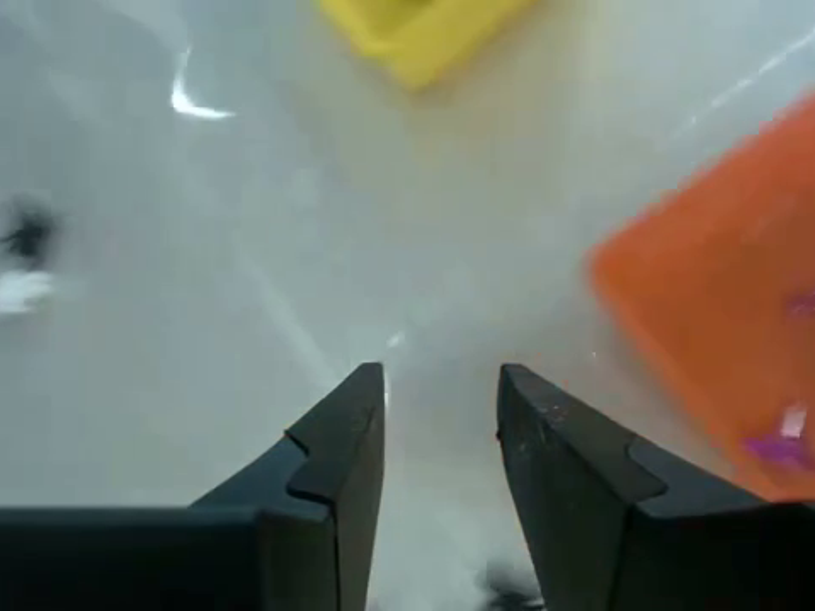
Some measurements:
fingers to the yellow basket at <414, 33> how far
[inches]
Approximately 4.3 in.

